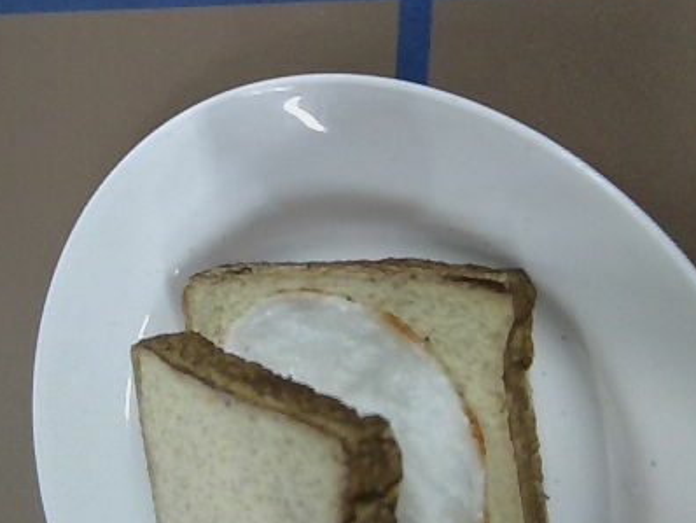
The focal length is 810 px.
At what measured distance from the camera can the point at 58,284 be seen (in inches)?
10.34

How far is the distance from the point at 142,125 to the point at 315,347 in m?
0.112

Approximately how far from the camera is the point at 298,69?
25.1cm

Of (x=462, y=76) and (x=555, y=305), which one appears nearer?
(x=555, y=305)

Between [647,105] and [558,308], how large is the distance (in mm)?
55

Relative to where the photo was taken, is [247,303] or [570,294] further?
[247,303]

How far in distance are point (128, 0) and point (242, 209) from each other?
98 mm

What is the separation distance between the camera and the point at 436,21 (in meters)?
0.230

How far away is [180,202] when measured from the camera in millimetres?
247

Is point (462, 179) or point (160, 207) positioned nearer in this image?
point (462, 179)

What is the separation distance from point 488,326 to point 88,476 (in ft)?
0.504

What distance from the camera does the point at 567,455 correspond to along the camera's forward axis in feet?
0.726

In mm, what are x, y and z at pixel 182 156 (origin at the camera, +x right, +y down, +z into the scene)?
(-50, -31, 238)

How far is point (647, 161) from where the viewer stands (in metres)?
0.209

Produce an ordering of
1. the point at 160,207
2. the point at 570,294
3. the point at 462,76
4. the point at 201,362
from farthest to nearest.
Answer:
the point at 160,207
the point at 462,76
the point at 570,294
the point at 201,362

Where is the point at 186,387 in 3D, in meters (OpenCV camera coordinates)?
(-0.034, 0.026, 0.169)

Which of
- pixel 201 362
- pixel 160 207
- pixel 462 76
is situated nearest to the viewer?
pixel 201 362

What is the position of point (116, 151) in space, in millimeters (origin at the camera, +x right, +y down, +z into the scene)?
(-85, -40, 290)

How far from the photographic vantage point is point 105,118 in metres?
0.291

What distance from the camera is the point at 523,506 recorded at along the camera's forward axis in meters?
0.213

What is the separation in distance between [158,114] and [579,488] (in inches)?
7.00

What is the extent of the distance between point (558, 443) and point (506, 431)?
0.021m

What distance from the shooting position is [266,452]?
0.156 meters
